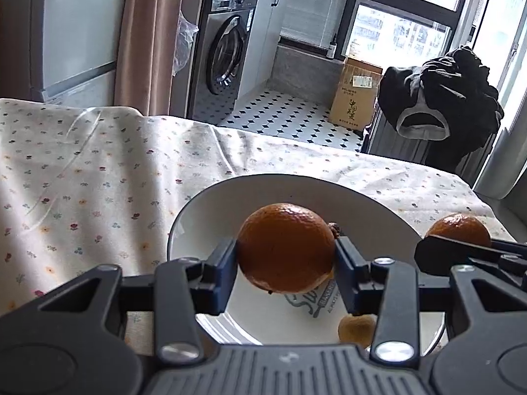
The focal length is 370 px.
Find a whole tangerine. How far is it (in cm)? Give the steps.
Location: (284, 243)
Opposite edges: (285, 203), (285, 293)
Size in the image = 293 - 203 = 90 px
Real size ≈ 3.5 cm
Depth = focal length * real size / size in the image = 370 * 3.5 / 90 = 14.4 cm
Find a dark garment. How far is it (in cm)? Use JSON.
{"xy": [443, 100], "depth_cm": 110.3}
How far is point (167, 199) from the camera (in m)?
0.31
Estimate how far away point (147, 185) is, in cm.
32.2
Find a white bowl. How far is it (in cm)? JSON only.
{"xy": [257, 316], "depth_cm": 23.3}
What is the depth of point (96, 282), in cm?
8.3
